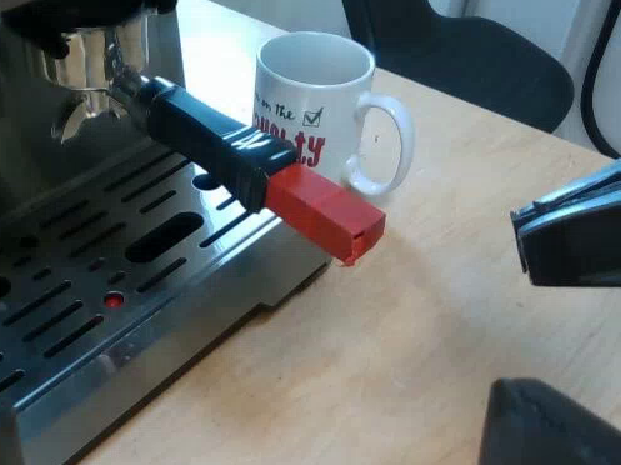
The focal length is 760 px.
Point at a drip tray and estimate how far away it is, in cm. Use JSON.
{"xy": [84, 301], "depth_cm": 38.9}
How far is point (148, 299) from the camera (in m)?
0.392
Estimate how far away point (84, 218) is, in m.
0.439
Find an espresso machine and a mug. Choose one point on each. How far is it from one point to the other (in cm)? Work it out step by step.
Espresso machine: pixel (34, 256), depth ≈ 41.3 cm
Mug: pixel (314, 98), depth ≈ 49.4 cm
Difference in the image plane ≈ 19.3 cm
Depth difference = 49.4 - 41.3 = 8.1 cm
Total distance = sqrt(difference in the image plane^2 + depth difference^2) = sqrt(19.3^2 + 8.1^2) = 20.9 cm
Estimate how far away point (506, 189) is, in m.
0.575
